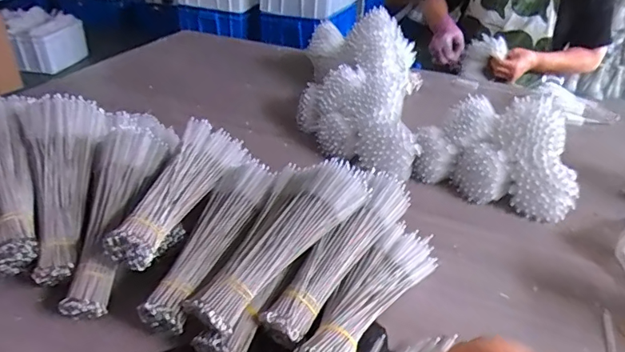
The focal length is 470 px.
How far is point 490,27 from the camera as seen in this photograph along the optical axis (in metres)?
1.354

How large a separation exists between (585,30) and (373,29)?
2.357 feet

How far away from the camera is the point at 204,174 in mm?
620

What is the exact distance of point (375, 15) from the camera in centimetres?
101.2

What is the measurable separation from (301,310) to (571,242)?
42.7cm

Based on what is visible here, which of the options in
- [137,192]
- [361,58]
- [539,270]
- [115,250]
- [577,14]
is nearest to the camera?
[115,250]

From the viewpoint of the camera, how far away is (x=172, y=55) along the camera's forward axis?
1302 millimetres

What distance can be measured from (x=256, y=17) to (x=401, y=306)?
8.068ft

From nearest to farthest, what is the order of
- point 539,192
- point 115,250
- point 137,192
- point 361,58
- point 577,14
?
point 115,250 < point 137,192 < point 539,192 < point 361,58 < point 577,14

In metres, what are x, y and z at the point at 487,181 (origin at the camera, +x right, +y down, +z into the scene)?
(0.273, 0.008, 0.738)

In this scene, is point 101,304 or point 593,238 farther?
point 593,238

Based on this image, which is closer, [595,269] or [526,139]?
[595,269]

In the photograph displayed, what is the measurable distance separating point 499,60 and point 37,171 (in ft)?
3.825

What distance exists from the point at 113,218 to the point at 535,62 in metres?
1.216

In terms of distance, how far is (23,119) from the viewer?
61.9 centimetres

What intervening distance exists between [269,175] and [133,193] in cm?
17.1

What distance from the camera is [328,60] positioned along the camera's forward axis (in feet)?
3.623

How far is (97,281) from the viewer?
53.9 centimetres

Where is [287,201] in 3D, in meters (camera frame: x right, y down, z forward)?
(-0.031, 0.031, 0.578)

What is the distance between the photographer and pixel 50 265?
0.551 metres

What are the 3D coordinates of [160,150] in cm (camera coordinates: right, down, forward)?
(-21.0, -3.5, 65.0)

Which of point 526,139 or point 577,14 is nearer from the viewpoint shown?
point 526,139

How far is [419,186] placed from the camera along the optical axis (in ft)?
2.620
